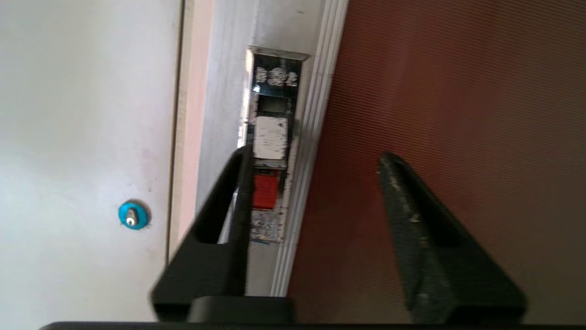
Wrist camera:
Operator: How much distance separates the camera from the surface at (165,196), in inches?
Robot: 17.8 in
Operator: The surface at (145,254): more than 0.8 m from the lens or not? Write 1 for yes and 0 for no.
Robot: 0
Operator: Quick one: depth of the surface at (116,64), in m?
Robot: 0.360 m
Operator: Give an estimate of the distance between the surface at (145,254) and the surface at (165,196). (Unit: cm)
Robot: 11.0 cm
